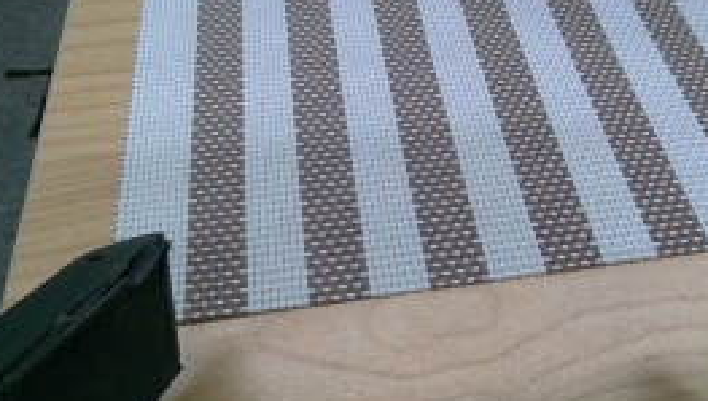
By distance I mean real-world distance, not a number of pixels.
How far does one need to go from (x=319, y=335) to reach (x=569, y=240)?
5.2 cm

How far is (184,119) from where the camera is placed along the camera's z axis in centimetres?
13.7

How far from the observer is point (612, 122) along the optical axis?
0.425ft

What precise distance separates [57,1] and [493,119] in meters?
1.333

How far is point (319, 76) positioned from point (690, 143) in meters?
0.087

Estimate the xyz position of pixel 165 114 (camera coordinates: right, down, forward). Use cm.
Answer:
(-4.3, -2.0, 13.8)

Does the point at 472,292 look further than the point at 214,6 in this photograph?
No

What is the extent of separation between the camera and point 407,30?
0.150 meters

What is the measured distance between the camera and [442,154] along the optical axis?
0.417 feet

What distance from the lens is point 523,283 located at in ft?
0.357

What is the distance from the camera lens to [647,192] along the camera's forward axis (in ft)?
0.389

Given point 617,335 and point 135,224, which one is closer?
point 617,335

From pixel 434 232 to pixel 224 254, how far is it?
42 mm

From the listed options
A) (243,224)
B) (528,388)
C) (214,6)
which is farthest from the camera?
(214,6)

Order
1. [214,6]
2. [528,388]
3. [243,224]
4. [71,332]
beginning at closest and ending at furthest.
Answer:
[71,332] < [528,388] < [243,224] < [214,6]

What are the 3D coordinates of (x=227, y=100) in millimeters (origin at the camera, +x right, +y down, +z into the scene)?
(-29, -23, 140)

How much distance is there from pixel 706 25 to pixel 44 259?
0.165 m

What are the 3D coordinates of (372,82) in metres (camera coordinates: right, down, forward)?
(0.005, -0.028, 0.141)

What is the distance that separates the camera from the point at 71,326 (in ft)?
0.215

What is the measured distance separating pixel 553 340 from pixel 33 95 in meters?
1.188

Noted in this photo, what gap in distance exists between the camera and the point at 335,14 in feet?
0.507

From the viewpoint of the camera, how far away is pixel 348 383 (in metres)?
0.101

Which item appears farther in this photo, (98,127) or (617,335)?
(98,127)
